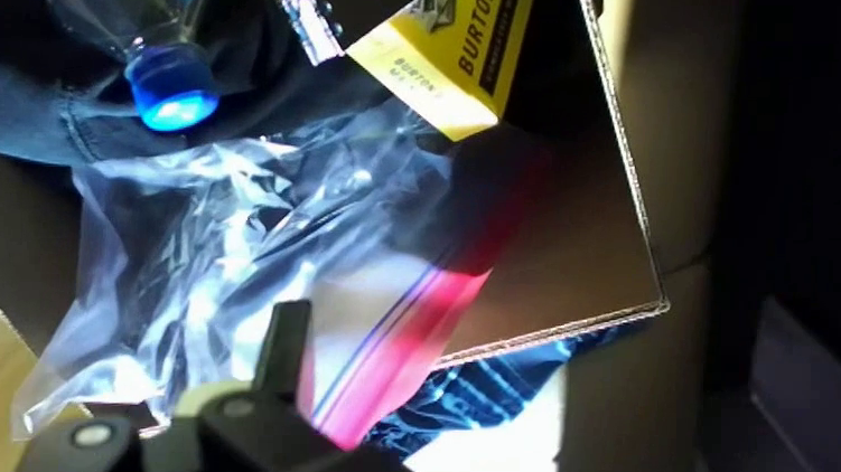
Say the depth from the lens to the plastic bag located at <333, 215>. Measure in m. ~0.407 m
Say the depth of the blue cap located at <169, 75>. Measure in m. ~0.314 m
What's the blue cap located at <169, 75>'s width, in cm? ~3.0 cm
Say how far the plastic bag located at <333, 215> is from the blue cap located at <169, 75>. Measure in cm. ~12.0 cm
